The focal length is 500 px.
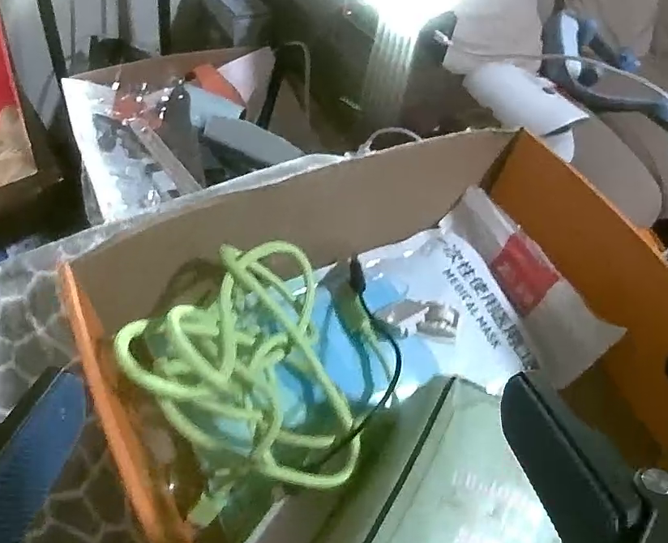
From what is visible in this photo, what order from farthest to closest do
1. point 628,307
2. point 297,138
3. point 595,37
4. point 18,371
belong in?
point 595,37, point 297,138, point 628,307, point 18,371

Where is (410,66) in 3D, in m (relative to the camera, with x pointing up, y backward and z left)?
(0.237, -0.546, -0.093)

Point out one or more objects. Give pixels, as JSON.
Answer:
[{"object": "tangled lime-green cable", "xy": [232, 357]}]

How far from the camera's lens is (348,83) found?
0.66 m

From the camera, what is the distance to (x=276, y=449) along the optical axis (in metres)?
0.21

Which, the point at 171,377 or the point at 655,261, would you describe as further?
the point at 655,261

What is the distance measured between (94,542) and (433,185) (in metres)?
0.29

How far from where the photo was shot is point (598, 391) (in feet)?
0.99

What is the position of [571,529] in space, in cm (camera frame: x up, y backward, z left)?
(-4.8, -7.6, -4.5)

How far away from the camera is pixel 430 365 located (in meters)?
0.28

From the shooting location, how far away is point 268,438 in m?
0.20

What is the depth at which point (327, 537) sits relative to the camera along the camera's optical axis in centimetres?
18.7

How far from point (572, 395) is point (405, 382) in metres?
0.12

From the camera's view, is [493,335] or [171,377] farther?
[493,335]

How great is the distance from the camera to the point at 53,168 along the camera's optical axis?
1.914 feet

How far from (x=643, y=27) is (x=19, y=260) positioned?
1.65m

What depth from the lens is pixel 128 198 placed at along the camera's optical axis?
1.756 ft

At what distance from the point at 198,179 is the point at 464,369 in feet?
1.40
